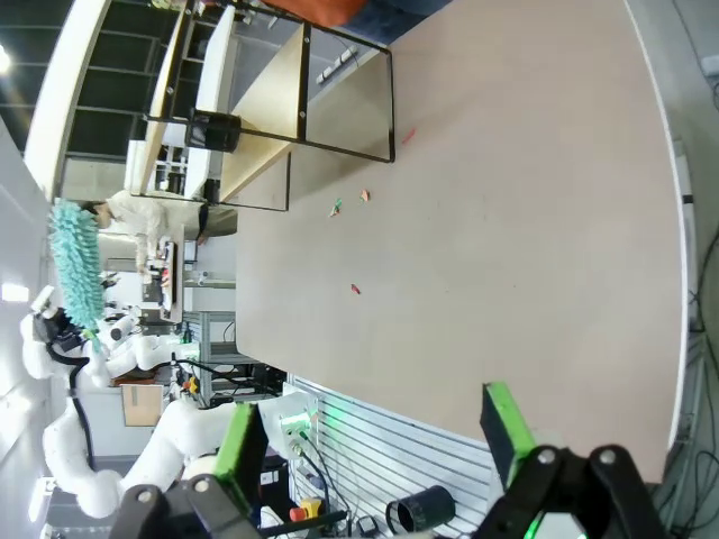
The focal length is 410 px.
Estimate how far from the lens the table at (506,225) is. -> 0.426 m
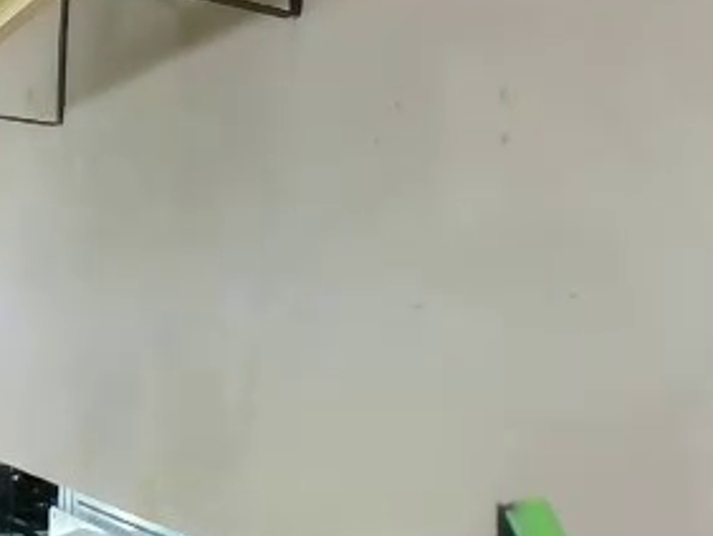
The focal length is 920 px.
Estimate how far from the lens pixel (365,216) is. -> 0.549 m
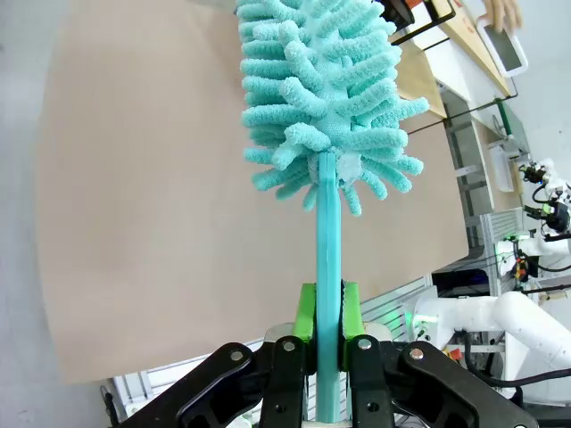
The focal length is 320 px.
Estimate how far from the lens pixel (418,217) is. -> 0.837 m
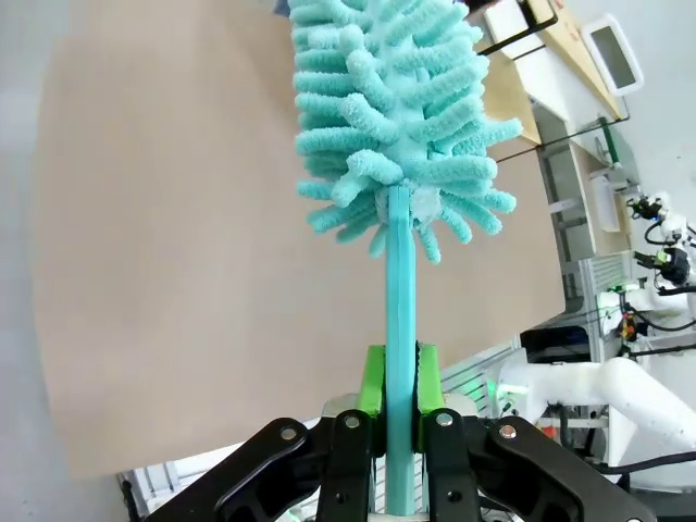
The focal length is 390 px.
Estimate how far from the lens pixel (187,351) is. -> 0.393 m
